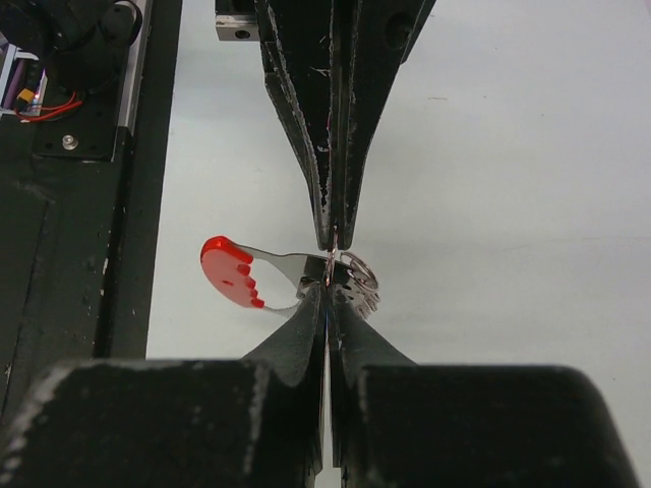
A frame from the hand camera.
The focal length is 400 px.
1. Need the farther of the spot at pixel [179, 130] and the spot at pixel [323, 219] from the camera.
The spot at pixel [179, 130].
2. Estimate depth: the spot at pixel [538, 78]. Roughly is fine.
Roughly 54 centimetres.
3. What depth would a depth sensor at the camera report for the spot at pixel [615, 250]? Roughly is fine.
Roughly 47 centimetres.
